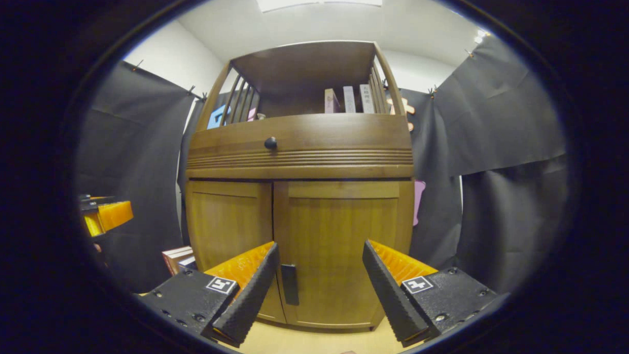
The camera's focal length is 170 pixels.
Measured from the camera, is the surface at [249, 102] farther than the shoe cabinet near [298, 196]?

yes

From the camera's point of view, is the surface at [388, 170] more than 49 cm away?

no

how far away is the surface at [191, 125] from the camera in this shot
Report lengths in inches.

roughly 35.2 in

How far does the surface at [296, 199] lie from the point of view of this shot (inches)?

roughly 12.2 in

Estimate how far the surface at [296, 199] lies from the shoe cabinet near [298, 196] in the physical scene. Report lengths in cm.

roughly 0.9 cm

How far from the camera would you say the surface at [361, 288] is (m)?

roughly 0.271 m

